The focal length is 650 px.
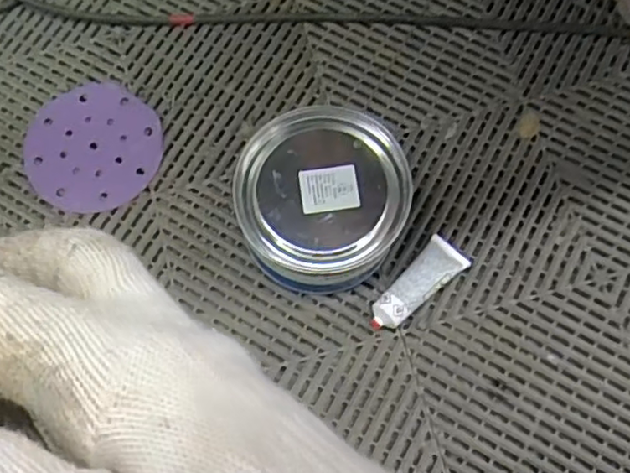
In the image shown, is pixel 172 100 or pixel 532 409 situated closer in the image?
pixel 532 409

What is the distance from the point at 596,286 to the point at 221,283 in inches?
13.71

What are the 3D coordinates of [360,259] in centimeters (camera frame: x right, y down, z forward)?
(3.9, 2.0, 56.4)

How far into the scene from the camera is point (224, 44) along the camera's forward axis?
0.68 m

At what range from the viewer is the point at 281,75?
0.68m

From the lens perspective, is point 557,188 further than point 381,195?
Yes

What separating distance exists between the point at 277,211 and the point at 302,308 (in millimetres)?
110

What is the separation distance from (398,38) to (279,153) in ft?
0.70

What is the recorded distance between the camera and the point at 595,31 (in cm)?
68.4

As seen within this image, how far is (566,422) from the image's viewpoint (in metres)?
0.59

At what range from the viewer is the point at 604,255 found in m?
0.63

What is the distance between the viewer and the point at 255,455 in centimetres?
12.7

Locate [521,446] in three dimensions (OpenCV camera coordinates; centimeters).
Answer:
(18.0, 18.4, 58.5)

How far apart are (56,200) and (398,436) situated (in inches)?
15.61

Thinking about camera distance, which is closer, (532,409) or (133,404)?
(133,404)

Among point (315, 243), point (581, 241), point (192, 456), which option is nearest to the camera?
point (192, 456)

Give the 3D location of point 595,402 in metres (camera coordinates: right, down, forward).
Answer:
(0.246, 0.146, 0.594)

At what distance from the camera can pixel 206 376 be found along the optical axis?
0.14 m

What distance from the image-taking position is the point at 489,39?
68.8 centimetres

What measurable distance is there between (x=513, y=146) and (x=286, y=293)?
267 mm

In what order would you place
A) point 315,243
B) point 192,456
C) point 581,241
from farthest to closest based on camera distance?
point 581,241, point 315,243, point 192,456

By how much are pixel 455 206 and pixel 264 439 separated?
1.765ft

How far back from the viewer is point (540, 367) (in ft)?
1.98
